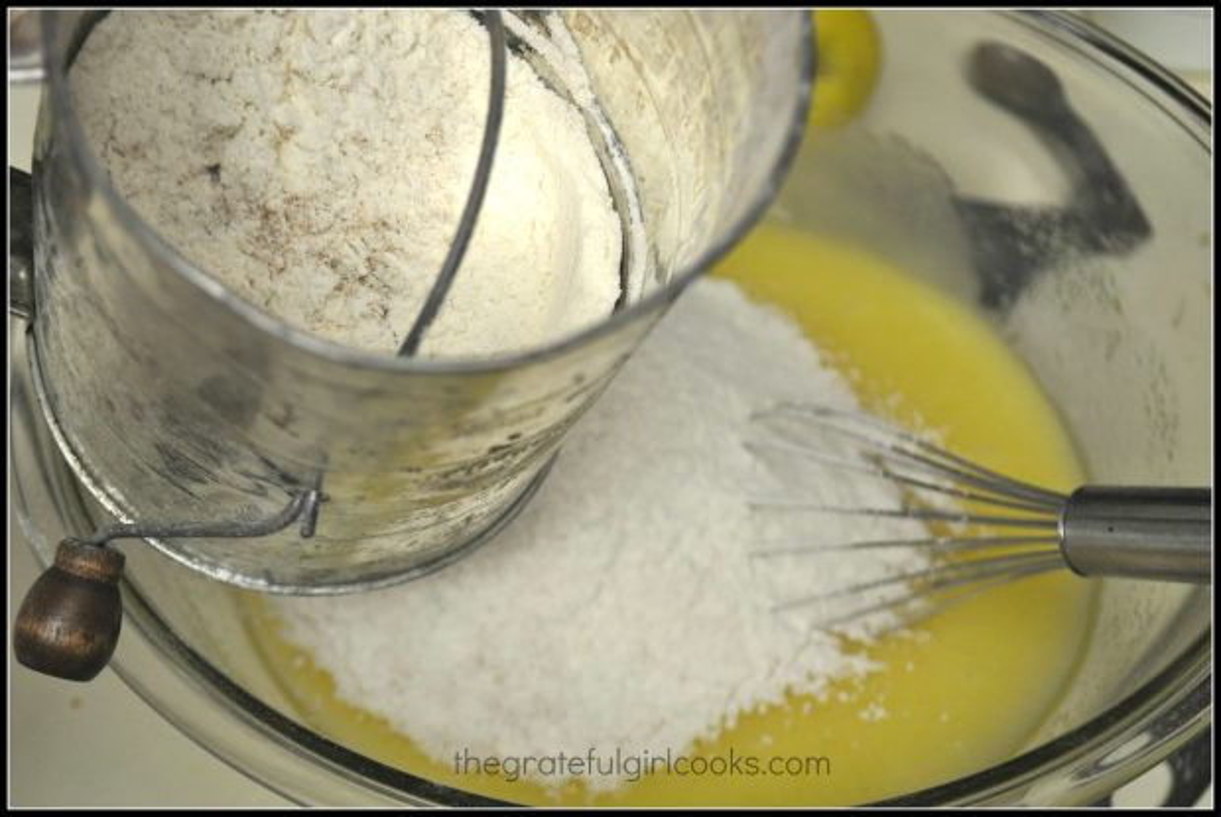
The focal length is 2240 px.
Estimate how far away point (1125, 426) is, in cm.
54.7
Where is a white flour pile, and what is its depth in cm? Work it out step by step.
Location: (621, 569)
Edge pixels: (402, 729), (851, 404)
Apparent span = √((851 − 402)² + (729 − 404)²) = 554 px
Actual span ≈ 12.3 cm
Depth = focal length × actual span ÷ apparent span = 2240 × 12.3 ÷ 554 = 49.7 cm
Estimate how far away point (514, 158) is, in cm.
43.7
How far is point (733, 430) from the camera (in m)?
0.523
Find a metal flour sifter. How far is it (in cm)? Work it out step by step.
Location: (329, 412)
Edge pixels: (22, 607), (808, 99)
Apparent span = √((808 − 22)² + (607 − 99)²) = 936 px
Actual span ≈ 16.3 cm
Depth = focal length × actual span ÷ apparent span = 2240 × 16.3 ÷ 936 = 39.0 cm
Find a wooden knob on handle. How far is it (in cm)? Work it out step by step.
Location: (71, 613)
Edge pixels: (50, 674), (97, 546)
Apparent span = √((97 − 50)² + (674 − 546)²) = 136 px
Actual span ≈ 2.5 cm
Depth = focal length × actual span ÷ apparent span = 2240 × 2.5 ÷ 136 = 41.2 cm
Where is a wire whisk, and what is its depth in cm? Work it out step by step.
Location: (967, 522)
Edge pixels: (755, 499), (1212, 550)
Apparent span = √((1212 − 755)² + (550 − 499)²) = 460 px
Actual span ≈ 10.7 cm
Depth = focal length × actual span ÷ apparent span = 2240 × 10.7 ÷ 460 = 52.1 cm
